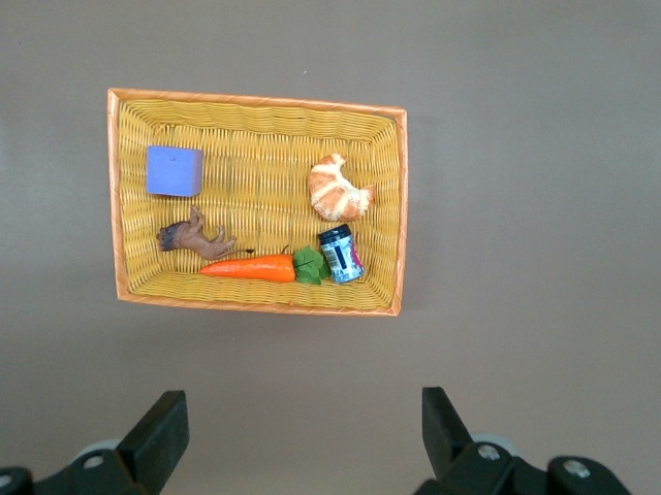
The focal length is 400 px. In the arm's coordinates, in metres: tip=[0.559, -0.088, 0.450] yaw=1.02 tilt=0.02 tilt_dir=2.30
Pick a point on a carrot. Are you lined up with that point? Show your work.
Carrot: at (272, 267)
Spot straight below the gripper: (321, 262)
Gap right in the picture ≈ -0.071 m
Gap up in the picture ≈ -0.007 m
Picture right, in the arm's axes = (cos(yaw), sin(yaw)) = (cos(1.02), sin(1.02)) = (0.523, 0.852)
Picture up, in the arm's axes = (-sin(yaw), cos(yaw)) = (-0.852, 0.523)
Move = gap right × picture right + gap up × picture up = -0.071 × (0.523, 0.852) + (-0.007) × (-0.852, 0.523) = (-0.031, -0.064) m
Goal = tip + move = (0.559, -0.088) + (-0.031, -0.064) = (0.528, -0.152) m
Distance to move = √((-0.031)² + (-0.064)²) = 0.071 m
Lined up (within 0.02 m)? 0.071 ≥ 0.02, so no
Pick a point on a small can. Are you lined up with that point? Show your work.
Small can: at (338, 246)
Spot straight below the gripper: (321, 262)
Gap right in the picture ≈ 0.024 m
Gap up in the picture ≈ 0.022 m
Picture right, in the arm's axes = (cos(yaw), sin(yaw)) = (cos(1.02), sin(1.02)) = (0.523, 0.852)
Picture up, in the arm's axes = (-sin(yaw), cos(yaw)) = (-0.852, 0.523)
Move = gap right × picture right + gap up × picture up = 0.024 × (0.523, 0.852) + 0.022 × (-0.852, 0.523) = (-0.006, 0.032) m
Goal = tip + move = (0.559, -0.088) + (-0.006, 0.032) = (0.553, -0.056) m
Distance to move = √((-0.006)² + 0.032²) = 0.033 m
Lined up (within 0.02 m)? 0.033 ≥ 0.02, so no
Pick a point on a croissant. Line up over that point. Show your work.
Croissant: at (336, 200)
Spot straight below the gripper: (321, 262)
Gap right in the picture ≈ 0.022 m
Gap up in the picture ≈ 0.088 m
Picture right, in the arm's axes = (cos(yaw), sin(yaw)) = (cos(1.02), sin(1.02)) = (0.523, 0.852)
Picture up, in the arm's axes = (-sin(yaw), cos(yaw)) = (-0.852, 0.523)
Move = gap right × picture right + gap up × picture up = 0.022 × (0.523, 0.852) + 0.088 × (-0.852, 0.523) = (-0.063, 0.065) m
Goal = tip + move = (0.559, -0.088) + (-0.063, 0.065) = (0.496, -0.023) m
Distance to move = √((-0.063)² + 0.065²) = 0.091 m
Lined up to begin with (within 0.02 m)? 0.091 ≥ 0.02, so no
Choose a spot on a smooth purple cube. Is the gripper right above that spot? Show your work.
Smooth purple cube: at (172, 167)
Spot straight below the gripper: (321, 262)
Gap right in the picture ≈ -0.193 m
Gap up in the picture ≈ 0.133 m
Picture right, in the arm's axes = (cos(yaw), sin(yaw)) = (cos(1.02), sin(1.02)) = (0.523, 0.852)
Picture up, in the arm's axes = (-sin(yaw), cos(yaw)) = (-0.852, 0.523)
Move = gap right × picture right + gap up × picture up = -0.193 × (0.523, 0.852) + 0.133 × (-0.852, 0.523) = (-0.214, -0.095) m
Goal = tip + move = (0.559, -0.088) + (-0.214, -0.095) = (0.345, -0.183) m
Distance to move = √((-0.214)² + (-0.095)²) = 0.234 m
Lined up (within 0.02 m)? 0.234 ≥ 0.02, so no
